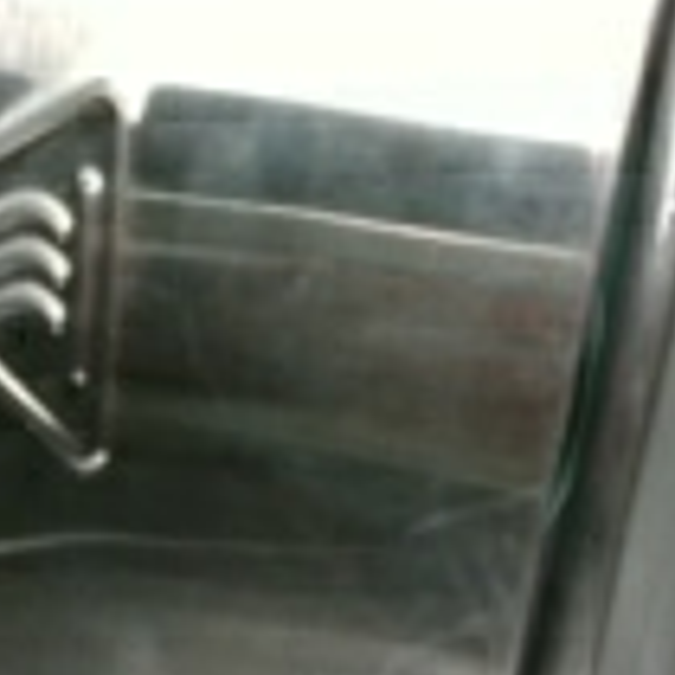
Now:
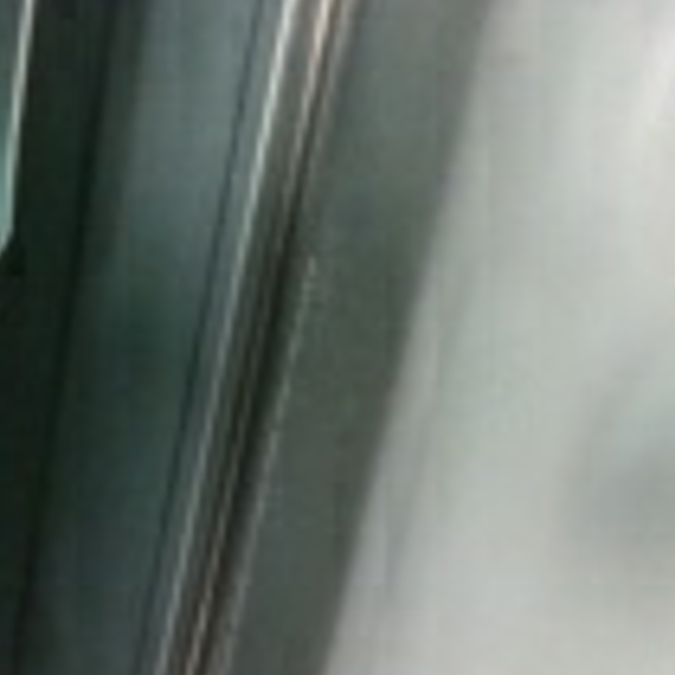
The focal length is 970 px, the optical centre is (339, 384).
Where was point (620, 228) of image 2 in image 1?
out of view
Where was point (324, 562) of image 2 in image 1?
out of view
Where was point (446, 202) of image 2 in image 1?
out of view
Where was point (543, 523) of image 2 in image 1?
out of view
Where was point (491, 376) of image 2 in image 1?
out of view
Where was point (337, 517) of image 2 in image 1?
out of view
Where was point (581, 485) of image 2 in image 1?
out of view
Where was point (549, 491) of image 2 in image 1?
out of view
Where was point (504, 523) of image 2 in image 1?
out of view
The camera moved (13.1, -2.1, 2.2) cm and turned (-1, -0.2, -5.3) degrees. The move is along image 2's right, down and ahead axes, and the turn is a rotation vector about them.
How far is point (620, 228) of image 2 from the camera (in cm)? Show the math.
In image 1: out of view, so can't triangulate
Depth by eye: about 21.1 cm
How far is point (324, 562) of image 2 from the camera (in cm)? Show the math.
In image 1: out of view, so can't triangulate
Depth by eye: about 24.9 cm
